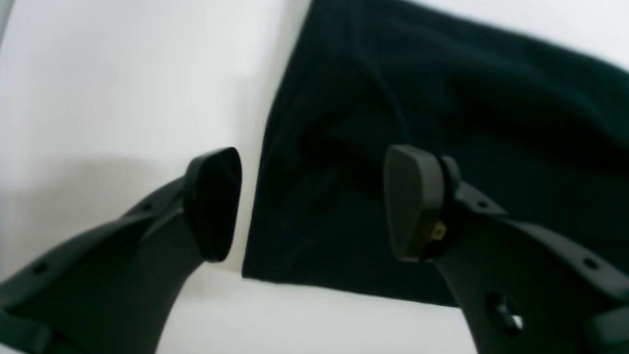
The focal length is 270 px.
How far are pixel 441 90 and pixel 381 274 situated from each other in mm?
126

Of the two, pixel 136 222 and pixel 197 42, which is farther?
pixel 197 42

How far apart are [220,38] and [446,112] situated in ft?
0.540

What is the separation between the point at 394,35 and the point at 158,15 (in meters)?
0.170

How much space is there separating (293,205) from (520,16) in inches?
7.51

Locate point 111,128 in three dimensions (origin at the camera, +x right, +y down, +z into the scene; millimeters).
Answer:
(-150, -37, 191)

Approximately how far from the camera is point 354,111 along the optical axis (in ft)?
0.578

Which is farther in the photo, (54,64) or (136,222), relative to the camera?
(54,64)

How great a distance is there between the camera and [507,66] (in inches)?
6.75

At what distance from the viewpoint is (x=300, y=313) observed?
0.176 m

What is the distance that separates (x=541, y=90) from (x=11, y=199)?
37.2 centimetres

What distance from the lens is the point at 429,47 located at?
0.580 feet

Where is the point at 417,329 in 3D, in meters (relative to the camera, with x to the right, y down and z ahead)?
(0.062, 0.094, 0.168)

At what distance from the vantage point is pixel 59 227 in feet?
0.622

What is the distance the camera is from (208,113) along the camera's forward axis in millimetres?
187

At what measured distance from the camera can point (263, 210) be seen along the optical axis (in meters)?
0.180

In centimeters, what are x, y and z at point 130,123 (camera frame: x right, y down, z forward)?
(-13.6, -4.1, 19.0)

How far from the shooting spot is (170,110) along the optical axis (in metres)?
0.189

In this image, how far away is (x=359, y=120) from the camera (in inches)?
6.91

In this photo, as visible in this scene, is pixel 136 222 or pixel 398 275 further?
pixel 398 275

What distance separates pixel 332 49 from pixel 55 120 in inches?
8.10
